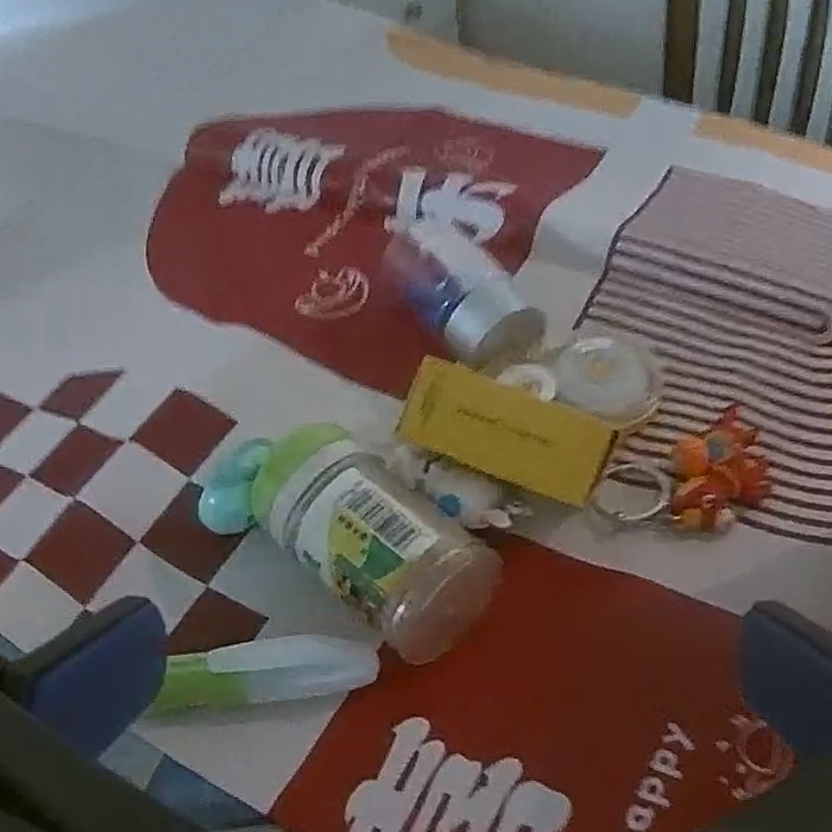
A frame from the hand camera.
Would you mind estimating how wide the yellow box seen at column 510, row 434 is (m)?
Around 0.031 meters, I'd say.
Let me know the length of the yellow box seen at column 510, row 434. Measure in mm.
I'd guess 72 millimeters.
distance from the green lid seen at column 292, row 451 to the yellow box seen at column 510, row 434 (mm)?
Somewhere around 73 millimeters.
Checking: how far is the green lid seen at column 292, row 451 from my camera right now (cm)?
I'd estimate 29.1 centimeters.
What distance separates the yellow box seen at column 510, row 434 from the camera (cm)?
29.9 centimeters, roughly.
